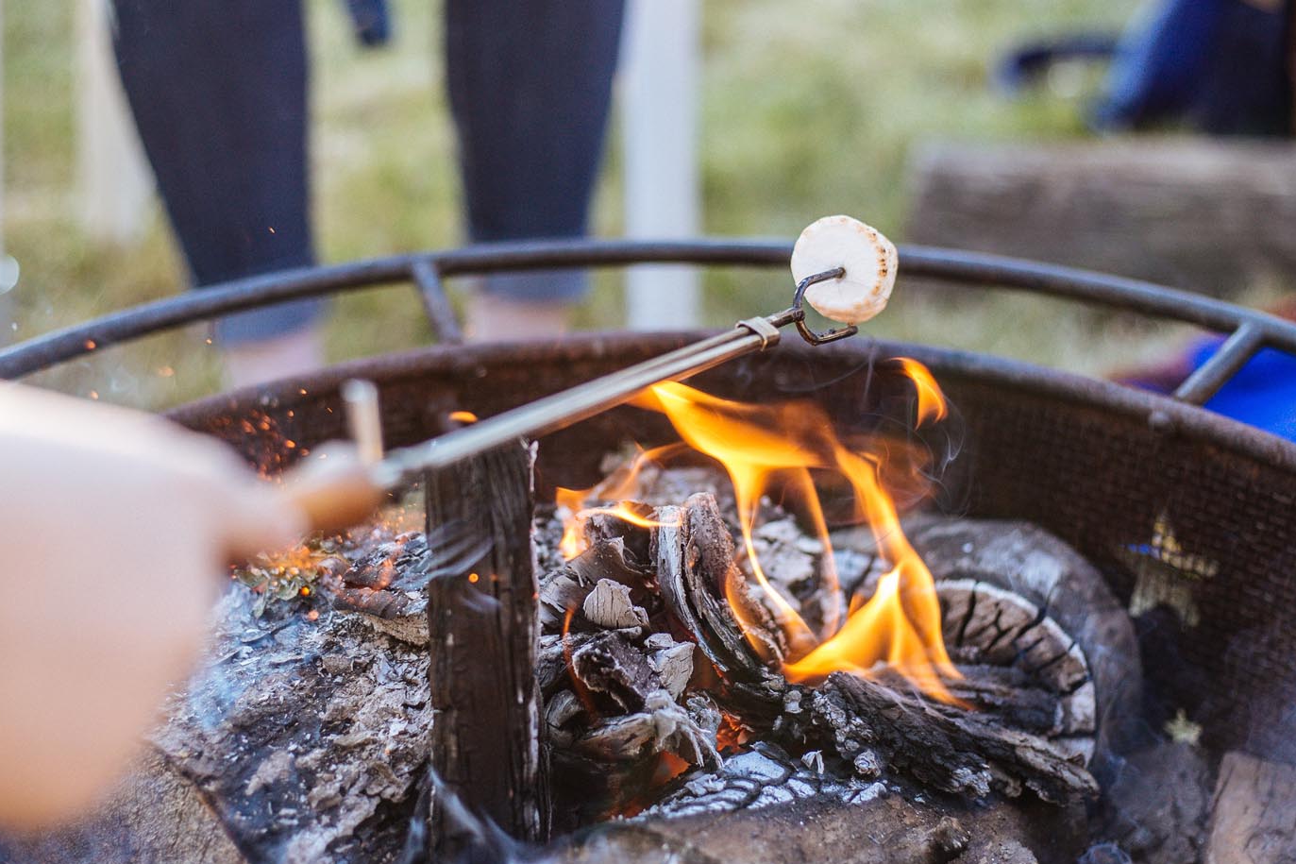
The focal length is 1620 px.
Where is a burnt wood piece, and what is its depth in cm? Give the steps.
Position in the image: (841, 695)
Opposite edges: (660, 576), (1084, 801)
Apparent size = √((1084 − 660)² + (801 − 576)²) = 480 px
Physical size ≈ 21.3 cm
Distance = focal length × physical size ÷ apparent size = 1620 × 21.3 ÷ 480 = 71.9 cm
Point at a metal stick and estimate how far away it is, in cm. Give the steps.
Position in the image: (591, 396)
Opposite edges: (377, 472), (841, 273)
Apparent size = √((841 − 377)² + (472 − 273)²) = 505 px
Physical size ≈ 16.7 cm
Distance = focal length × physical size ÷ apparent size = 1620 × 16.7 ÷ 505 = 53.6 cm
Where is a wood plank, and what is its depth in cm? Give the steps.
Position in the image: (485, 639)
Opposite edges: (475, 458), (507, 832)
Apparent size = √((507 − 475)² + (832 − 458)²) = 375 px
Physical size ≈ 14.2 cm
Distance = focal length × physical size ÷ apparent size = 1620 × 14.2 ÷ 375 = 61.3 cm
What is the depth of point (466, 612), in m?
0.608
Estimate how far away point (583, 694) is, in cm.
67.8
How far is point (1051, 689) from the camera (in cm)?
80.0
